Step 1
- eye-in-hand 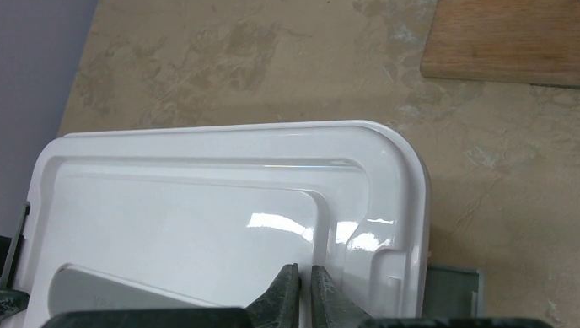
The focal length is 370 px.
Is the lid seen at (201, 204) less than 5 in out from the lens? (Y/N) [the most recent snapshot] N
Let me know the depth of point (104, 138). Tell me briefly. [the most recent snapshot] Depth: 9.7 in.
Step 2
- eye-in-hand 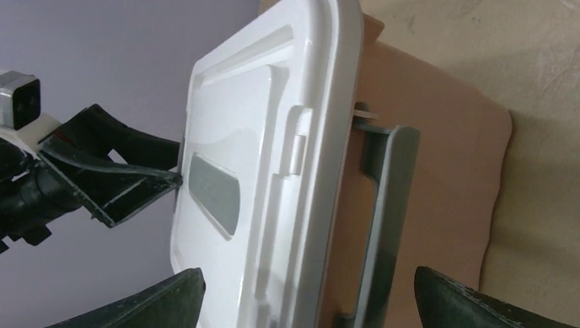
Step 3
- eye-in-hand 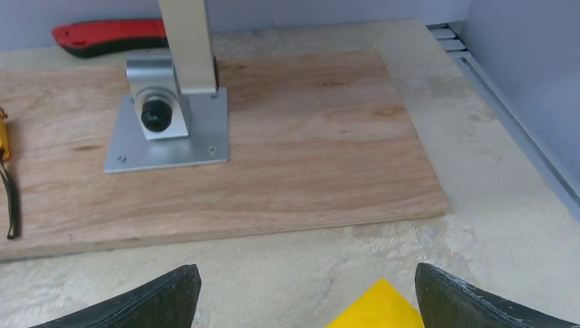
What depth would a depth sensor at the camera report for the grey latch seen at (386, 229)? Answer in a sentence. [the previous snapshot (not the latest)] I'd say 4.9 in.
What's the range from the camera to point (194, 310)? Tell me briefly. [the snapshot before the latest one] Roughly 5.1 in from the viewpoint.
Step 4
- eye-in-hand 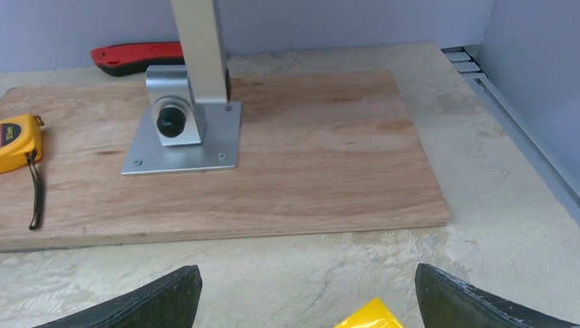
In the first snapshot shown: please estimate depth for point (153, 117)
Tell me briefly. Estimated at 19.0 in.
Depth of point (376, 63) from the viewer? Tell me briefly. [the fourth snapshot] About 18.6 in.
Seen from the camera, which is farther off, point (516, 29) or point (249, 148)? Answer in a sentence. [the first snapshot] Point (516, 29) sits farther back.
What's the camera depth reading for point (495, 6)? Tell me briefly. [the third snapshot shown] Depth: 17.6 in.
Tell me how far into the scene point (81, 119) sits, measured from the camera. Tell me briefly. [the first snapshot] Looks like 22.6 in.
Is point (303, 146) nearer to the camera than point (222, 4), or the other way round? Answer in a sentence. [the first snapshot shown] The closer one is point (303, 146).
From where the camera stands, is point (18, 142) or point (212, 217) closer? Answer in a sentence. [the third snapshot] Point (212, 217) is nearer.
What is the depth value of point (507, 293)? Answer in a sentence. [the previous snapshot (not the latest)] That's 9.5 in.
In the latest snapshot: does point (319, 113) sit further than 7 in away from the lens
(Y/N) Y
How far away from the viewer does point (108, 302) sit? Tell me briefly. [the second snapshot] Around 28.4 in.
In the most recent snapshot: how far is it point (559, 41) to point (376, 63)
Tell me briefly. Straight line: 7.8 in.
